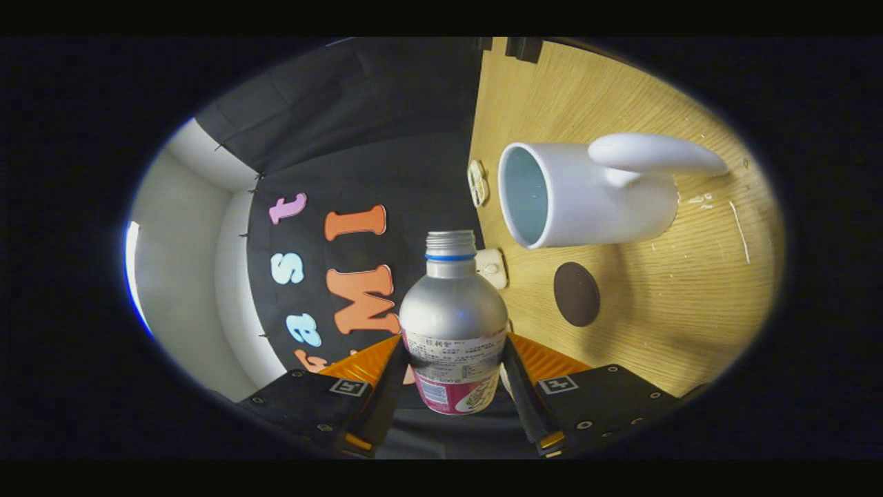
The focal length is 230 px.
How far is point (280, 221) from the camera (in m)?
0.73
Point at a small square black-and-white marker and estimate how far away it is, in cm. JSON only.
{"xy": [556, 385], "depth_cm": 6.6}
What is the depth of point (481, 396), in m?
0.12
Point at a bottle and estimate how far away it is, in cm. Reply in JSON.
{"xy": [452, 316], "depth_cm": 10.3}
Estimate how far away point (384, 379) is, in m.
0.09
